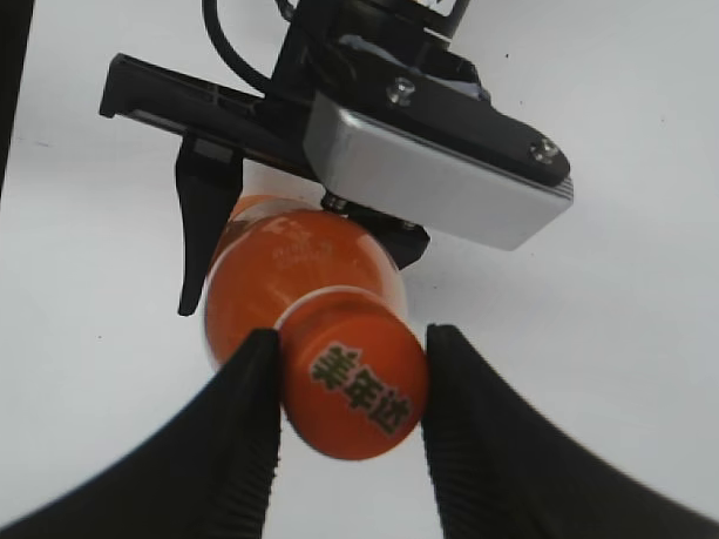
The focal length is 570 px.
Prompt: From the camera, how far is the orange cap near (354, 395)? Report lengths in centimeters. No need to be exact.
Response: Its depth is about 11 cm.

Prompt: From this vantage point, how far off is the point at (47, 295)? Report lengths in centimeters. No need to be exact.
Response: About 33 cm.

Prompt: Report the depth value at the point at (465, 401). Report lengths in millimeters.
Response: The camera is 88 mm from the point at (465, 401).

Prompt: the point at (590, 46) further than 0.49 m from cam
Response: no

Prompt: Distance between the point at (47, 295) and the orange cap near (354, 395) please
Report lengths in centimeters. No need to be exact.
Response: ~28 cm

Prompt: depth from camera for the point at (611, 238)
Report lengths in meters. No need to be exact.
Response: 0.39 m, roughly.

